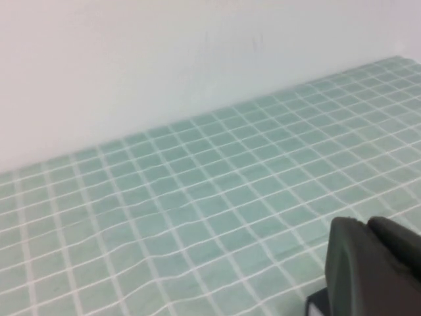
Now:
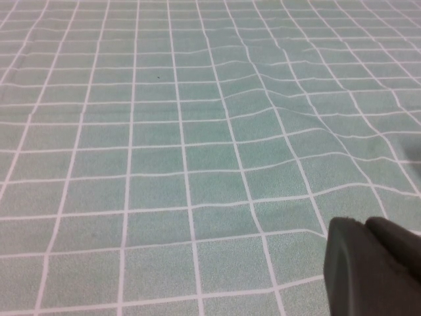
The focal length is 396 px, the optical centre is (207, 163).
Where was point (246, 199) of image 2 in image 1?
out of view
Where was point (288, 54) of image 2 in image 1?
[170, 217]
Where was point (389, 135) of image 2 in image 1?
[267, 302]
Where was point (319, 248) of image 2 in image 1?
out of view
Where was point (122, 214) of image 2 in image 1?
out of view
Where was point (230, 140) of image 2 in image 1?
out of view
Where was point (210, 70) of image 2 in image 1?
[104, 263]
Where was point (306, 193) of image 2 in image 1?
out of view
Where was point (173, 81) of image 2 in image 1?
[71, 293]
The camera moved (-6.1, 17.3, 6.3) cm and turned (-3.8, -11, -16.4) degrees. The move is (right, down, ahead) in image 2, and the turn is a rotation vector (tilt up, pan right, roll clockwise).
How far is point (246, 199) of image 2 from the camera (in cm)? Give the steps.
Match in image 1: out of view, so can't triangulate
Depth ≈ 30.0 cm
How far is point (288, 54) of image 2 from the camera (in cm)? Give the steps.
Match in image 1: (170, 217)
Lens distortion: small
Without the rotation = (170, 217) rotated by (3.8, 11, 16.4) degrees = (235, 189)
Disparity in y = 189 − 54 = 135 px
Pixels from centre = 189 − 163 = 26 px
Depth = (focal length × move down − pixels from centre × move ahead) / disparity = (396 × 17.3 − 26 × 6.3) / 135 = (6850.8 − 163.8) / 135 = 6687 / 135 = 49.5 cm
